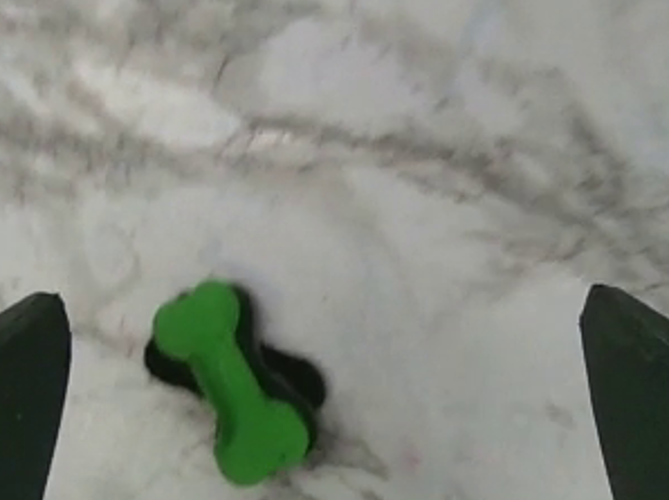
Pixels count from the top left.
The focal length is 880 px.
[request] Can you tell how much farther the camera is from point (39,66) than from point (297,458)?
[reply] 4.9 cm
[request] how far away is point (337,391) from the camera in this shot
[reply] 33.8 cm
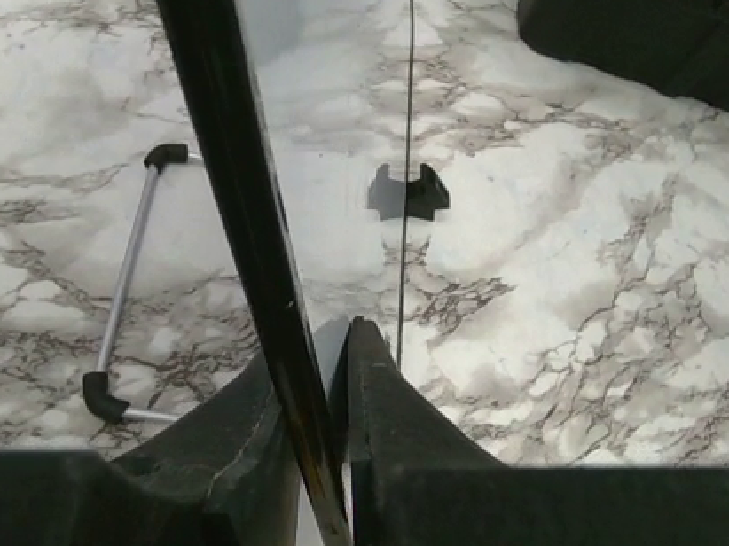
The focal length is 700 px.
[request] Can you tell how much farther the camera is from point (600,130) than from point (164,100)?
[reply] 11.6 cm
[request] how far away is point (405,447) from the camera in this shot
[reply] 8.2 cm
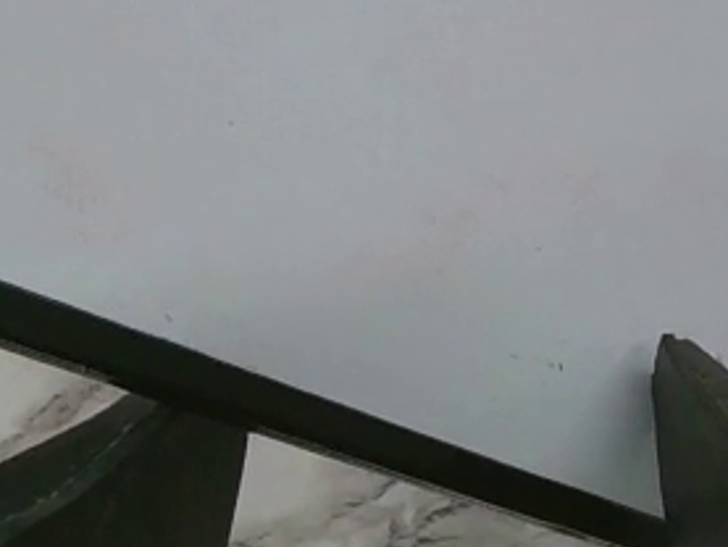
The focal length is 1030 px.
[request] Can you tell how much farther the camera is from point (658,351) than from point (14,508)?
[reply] 5.7 cm
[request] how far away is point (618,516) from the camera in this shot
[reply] 15.2 cm
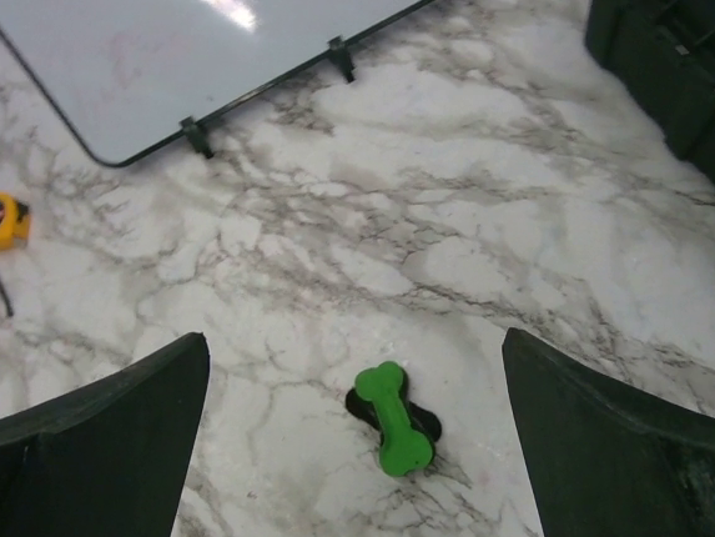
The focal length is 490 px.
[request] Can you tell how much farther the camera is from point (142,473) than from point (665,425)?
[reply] 3.2 cm
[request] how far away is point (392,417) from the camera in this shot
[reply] 32.1 cm
